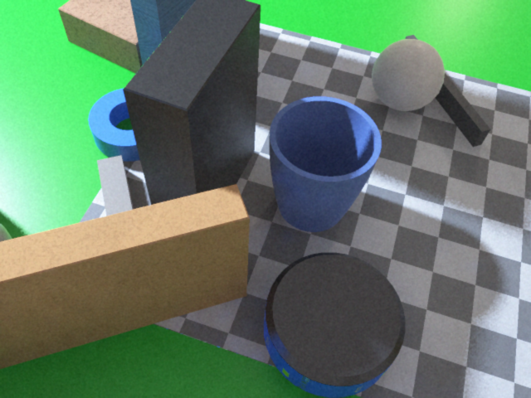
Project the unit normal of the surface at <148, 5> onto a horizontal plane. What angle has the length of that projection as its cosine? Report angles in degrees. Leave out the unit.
0
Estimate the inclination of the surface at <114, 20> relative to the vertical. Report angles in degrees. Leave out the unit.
90
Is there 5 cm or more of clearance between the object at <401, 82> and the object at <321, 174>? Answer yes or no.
Yes
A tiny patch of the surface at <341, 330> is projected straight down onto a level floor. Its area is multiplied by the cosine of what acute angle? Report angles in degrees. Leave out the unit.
0
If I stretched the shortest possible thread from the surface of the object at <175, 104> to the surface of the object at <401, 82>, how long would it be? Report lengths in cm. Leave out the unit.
11
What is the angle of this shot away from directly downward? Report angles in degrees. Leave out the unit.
35
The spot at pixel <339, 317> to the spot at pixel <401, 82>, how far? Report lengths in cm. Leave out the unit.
21
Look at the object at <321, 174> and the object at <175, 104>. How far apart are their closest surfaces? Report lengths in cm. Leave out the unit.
2
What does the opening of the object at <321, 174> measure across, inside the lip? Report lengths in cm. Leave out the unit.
6
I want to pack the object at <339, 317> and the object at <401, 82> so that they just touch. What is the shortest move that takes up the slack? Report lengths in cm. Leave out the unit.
16
